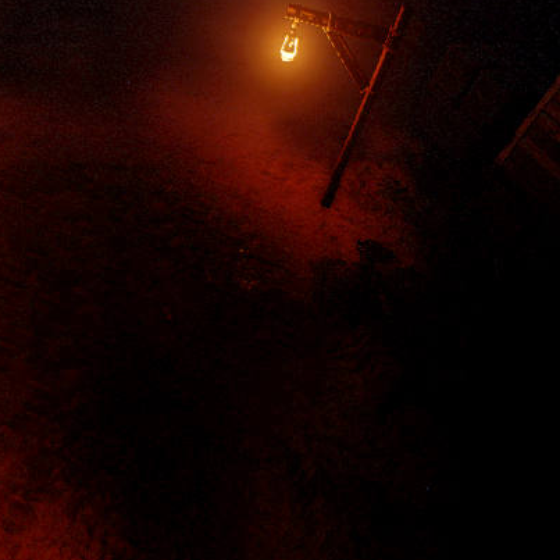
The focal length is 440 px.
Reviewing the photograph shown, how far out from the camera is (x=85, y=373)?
18.1ft

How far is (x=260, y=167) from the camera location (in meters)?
9.27

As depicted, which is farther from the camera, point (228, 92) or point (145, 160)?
point (228, 92)

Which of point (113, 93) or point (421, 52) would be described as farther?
point (421, 52)

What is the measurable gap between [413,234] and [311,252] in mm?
2230

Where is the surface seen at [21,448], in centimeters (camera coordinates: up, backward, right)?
(-196, -473, -302)

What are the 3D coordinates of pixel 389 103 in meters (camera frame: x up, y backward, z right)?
(4.47, -12.24, 2.72)

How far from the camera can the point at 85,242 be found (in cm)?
690

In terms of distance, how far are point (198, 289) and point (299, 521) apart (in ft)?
11.7

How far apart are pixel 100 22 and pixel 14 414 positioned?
1087 cm

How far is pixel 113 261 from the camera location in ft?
22.4

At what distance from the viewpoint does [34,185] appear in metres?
7.46

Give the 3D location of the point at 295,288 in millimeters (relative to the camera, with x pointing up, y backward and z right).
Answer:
(-158, -7367, 211)

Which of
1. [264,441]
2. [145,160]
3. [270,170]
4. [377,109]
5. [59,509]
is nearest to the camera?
[59,509]

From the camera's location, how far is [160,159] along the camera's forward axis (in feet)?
28.6

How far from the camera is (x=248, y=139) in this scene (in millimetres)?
9811

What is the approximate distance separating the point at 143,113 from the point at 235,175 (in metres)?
2.65

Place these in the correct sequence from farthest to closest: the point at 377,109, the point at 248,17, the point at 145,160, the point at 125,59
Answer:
1. the point at 248,17
2. the point at 377,109
3. the point at 125,59
4. the point at 145,160

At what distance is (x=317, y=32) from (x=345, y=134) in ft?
17.3

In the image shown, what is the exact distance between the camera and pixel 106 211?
7.47 m

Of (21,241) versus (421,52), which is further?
(421,52)

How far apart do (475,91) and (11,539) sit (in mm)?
11322

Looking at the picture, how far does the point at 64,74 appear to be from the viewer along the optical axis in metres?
9.86
